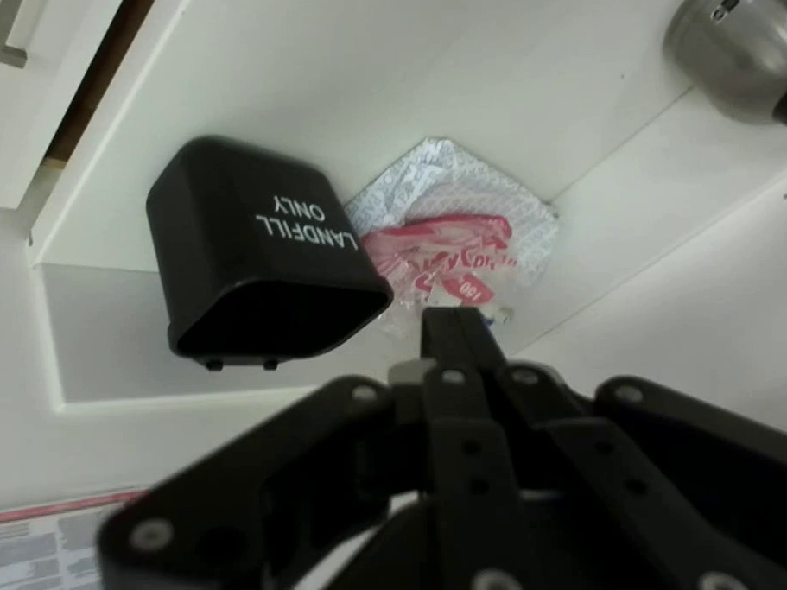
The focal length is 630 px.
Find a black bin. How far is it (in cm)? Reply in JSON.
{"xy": [269, 237], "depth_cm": 49.4}
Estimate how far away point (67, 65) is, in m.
0.508
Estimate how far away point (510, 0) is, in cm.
54.6
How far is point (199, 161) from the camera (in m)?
0.532
